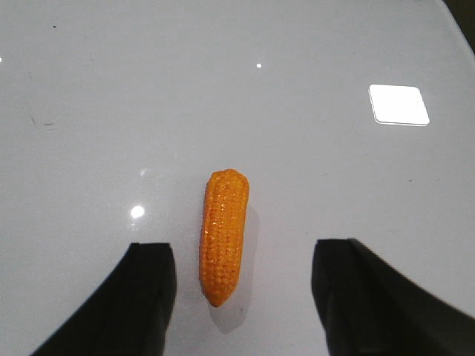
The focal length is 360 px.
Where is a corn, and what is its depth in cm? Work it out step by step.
Location: (226, 194)
Edge pixels: (214, 305), (229, 169)
Apparent span = √((229 − 214)² + (305 − 169)²) = 137 px
Actual span ≈ 13.5 cm
Distance from the camera = focal length × actual span / apparent span = 360 × 13.5 / 137 = 35.5 cm
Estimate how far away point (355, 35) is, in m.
0.625
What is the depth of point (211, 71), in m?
0.548
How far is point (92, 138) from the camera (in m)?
0.456
